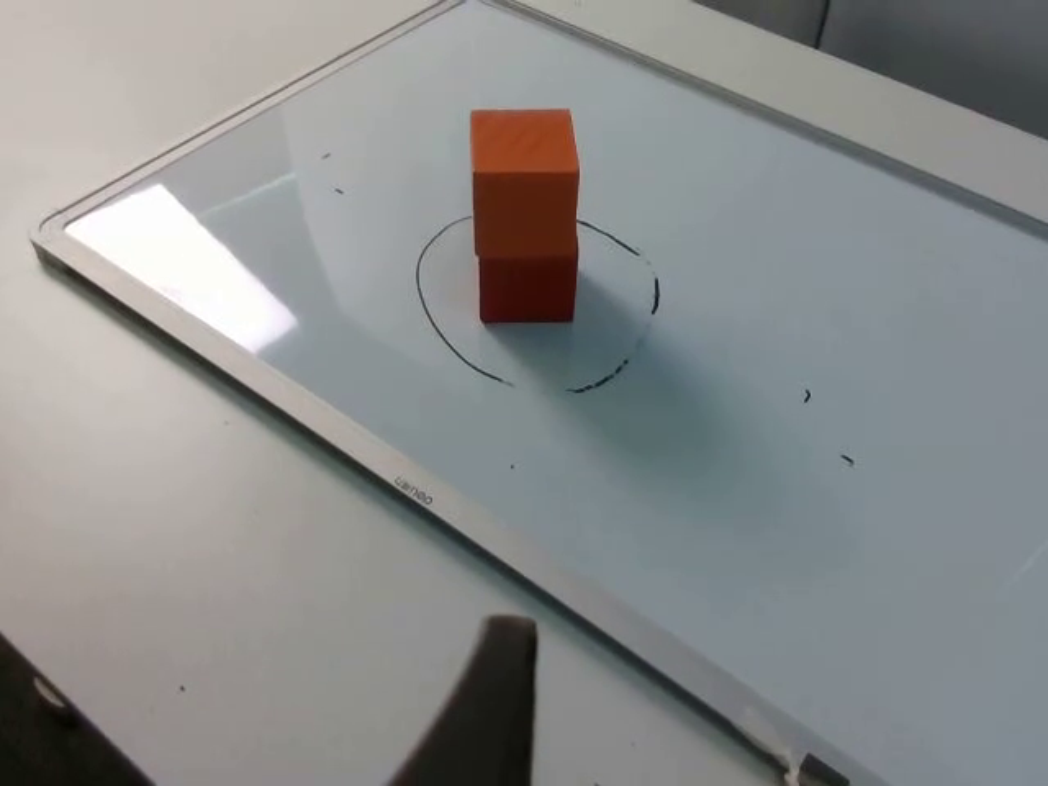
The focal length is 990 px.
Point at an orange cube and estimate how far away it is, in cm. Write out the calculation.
Location: (524, 177)
Edge pixels: (524, 111), (527, 258)
Span in the image = sqrt((527 - 524)^2 + (258 - 111)^2) = 147 px
Actual span ≈ 7.0 cm
Depth = focal length * actual span / span in the image = 990 * 7.0 / 147 = 47.1 cm
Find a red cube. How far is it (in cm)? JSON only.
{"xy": [528, 285], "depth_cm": 50.9}
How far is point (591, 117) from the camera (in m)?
0.669
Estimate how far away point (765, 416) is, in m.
0.497
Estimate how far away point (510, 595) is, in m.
0.435
